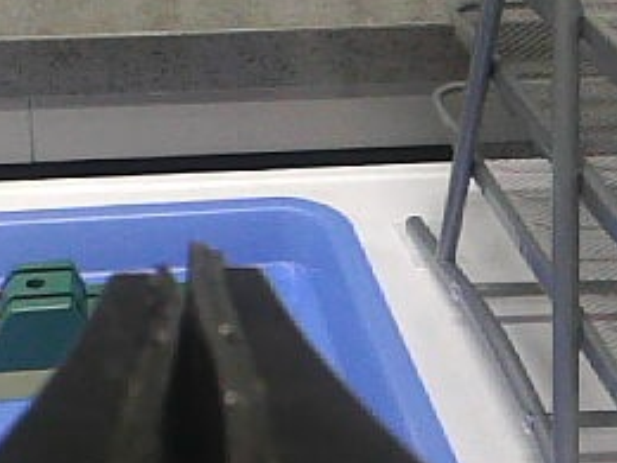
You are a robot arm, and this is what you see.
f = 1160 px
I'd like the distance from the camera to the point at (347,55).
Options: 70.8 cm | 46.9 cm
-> 70.8 cm
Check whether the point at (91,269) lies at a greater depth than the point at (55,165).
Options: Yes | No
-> No
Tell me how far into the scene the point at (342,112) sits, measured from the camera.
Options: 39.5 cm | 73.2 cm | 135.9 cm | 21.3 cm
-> 73.2 cm
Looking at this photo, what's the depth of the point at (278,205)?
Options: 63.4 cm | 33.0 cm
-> 63.4 cm
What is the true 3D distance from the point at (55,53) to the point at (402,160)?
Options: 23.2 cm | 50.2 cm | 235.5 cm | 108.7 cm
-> 23.2 cm
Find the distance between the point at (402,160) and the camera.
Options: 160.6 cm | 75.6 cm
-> 75.6 cm
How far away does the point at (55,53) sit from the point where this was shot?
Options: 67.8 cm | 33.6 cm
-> 67.8 cm
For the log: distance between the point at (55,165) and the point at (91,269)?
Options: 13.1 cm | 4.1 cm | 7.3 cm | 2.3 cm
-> 13.1 cm
